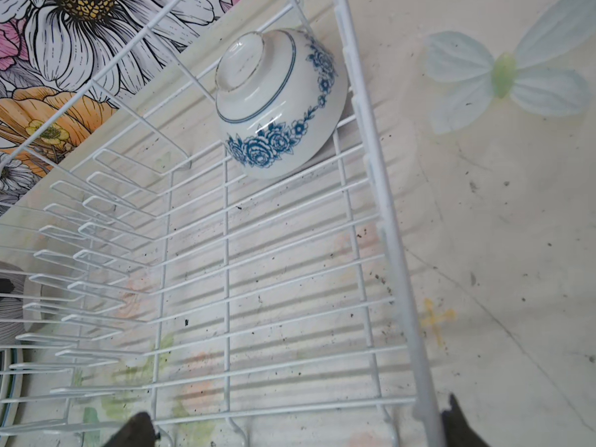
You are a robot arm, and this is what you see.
1. From the wrist camera, does the rack at x=177, y=257 show up left or right of the gripper?
Left
2. How far ahead of the fingertips, along the gripper's axis, is the rack at x=177, y=257? Roughly is fine.
243 millimetres
3. Current distance from fingertips to the small bowl at x=280, y=79? Roughly is fine.
200 millimetres
